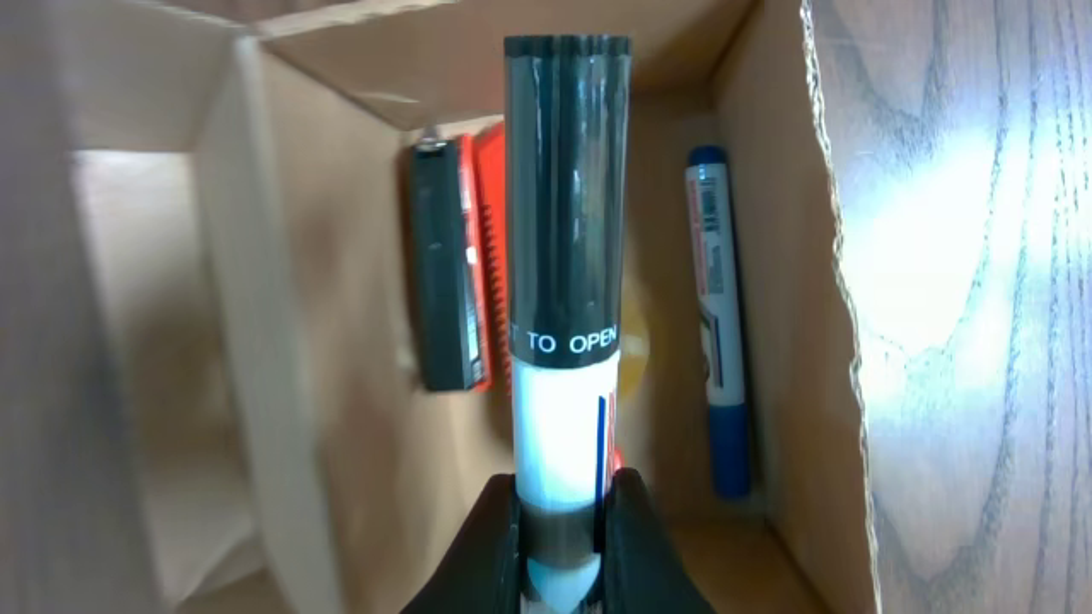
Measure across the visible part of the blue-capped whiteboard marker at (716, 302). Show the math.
True size: about 13.9 cm
Edge pixels: (704, 147), (733, 497)
Apparent size = sqrt((733 - 704)^2 + (497 - 147)^2) = 351 px
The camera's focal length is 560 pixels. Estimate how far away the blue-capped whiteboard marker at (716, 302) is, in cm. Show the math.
Distance = focal length * true size / apparent size = 560 * 13.9 / 351 = 22.2 cm
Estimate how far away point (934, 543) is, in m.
0.23
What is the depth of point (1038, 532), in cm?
22.4
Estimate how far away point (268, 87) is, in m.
0.14
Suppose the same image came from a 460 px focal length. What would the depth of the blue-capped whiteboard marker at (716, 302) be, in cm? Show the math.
Distance = focal length * true size / apparent size = 460 * 13.9 / 351 = 18.2 cm
